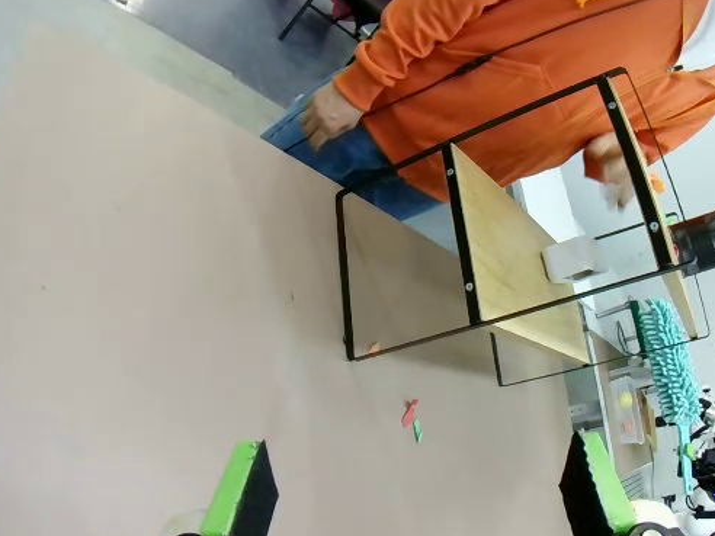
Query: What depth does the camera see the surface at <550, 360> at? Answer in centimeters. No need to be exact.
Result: 114 cm.
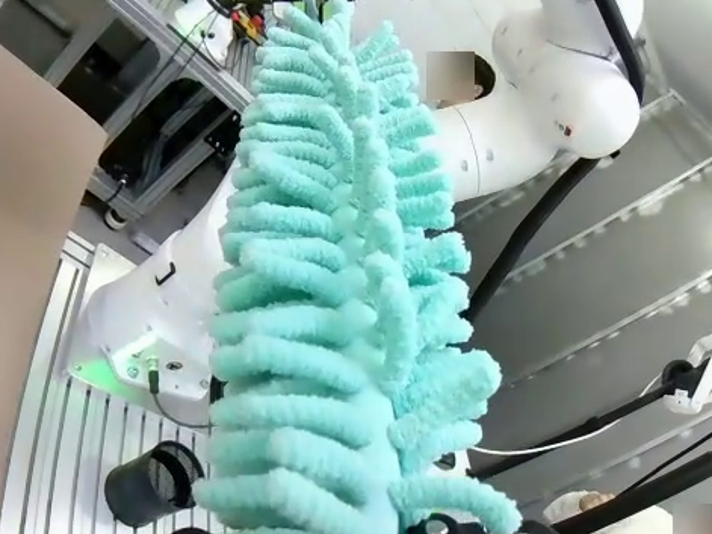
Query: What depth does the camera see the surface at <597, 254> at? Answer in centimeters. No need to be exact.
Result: 211 cm.
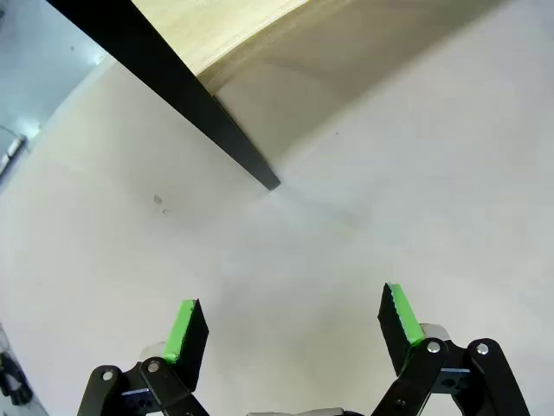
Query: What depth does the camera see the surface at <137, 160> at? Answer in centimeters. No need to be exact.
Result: 26 cm.
